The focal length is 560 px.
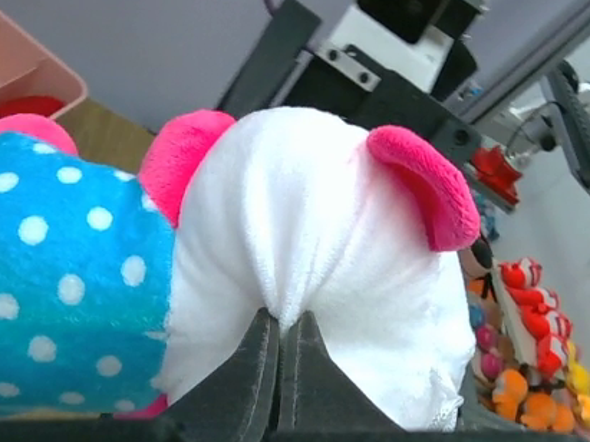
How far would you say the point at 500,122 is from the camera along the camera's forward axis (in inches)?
34.24

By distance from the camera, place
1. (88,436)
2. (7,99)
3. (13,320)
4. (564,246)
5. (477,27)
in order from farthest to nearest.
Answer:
(564,246)
(477,27)
(7,99)
(13,320)
(88,436)

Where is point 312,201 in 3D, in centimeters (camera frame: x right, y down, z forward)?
(0.4, -0.5, 14.2)

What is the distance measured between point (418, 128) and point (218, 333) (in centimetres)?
17.5

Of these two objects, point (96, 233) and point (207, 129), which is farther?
point (207, 129)

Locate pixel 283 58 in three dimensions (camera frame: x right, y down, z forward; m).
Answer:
(-0.005, -0.078, 0.275)

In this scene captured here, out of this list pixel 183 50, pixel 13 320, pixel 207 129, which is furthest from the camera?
pixel 183 50

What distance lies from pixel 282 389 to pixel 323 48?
0.235 m

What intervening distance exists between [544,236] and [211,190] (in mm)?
2933

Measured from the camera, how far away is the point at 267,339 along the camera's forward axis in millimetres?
115

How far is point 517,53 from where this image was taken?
2.386ft

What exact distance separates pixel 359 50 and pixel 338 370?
0.750 feet

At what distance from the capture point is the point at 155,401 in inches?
6.13

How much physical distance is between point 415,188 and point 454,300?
0.114 ft

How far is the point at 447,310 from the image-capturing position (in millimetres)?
155

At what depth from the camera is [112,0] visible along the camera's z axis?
72.4 centimetres

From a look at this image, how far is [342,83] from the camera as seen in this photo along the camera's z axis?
0.966ft

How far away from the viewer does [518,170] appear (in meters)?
1.504

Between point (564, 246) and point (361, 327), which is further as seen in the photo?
point (564, 246)

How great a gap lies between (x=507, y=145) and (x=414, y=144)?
0.758m

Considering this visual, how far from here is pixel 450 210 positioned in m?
0.139

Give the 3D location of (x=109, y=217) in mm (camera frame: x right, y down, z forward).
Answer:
(-52, -1, 160)

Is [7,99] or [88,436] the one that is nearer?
[88,436]
